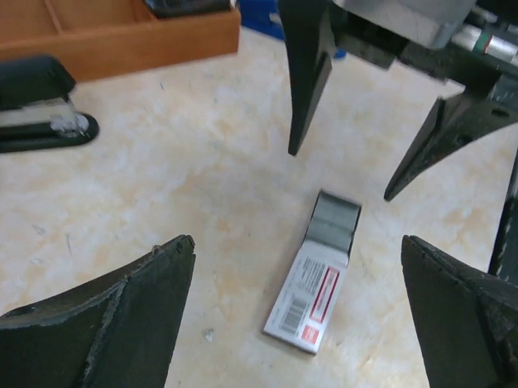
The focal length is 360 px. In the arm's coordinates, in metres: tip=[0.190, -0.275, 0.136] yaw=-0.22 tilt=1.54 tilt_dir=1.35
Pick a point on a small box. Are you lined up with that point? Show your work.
Small box: at (301, 313)
Going straight down, the gripper lands at: (269, 330)
Error right in the image ≈ 0.021 m
Error up in the image ≈ 0.012 m
Image right, in the arm's axes = (cos(yaw), sin(yaw)) = (cos(-0.22), sin(-0.22)) = (0.976, -0.218)
Image up, in the arm's axes = (-sin(yaw), cos(yaw)) = (0.218, 0.976)
Move = error right × image right + error up × image up = 0.021 × (0.976, -0.218) + 0.012 × (0.218, 0.976) = (0.023, 0.007) m
New position = tip + move = (0.190, -0.275) + (0.023, 0.007) = (0.213, -0.268) m
Distance to move = √(0.023² + 0.007²) = 0.024 m
Lined up (within 0.02 m)? 0.024 ≥ 0.02, so no
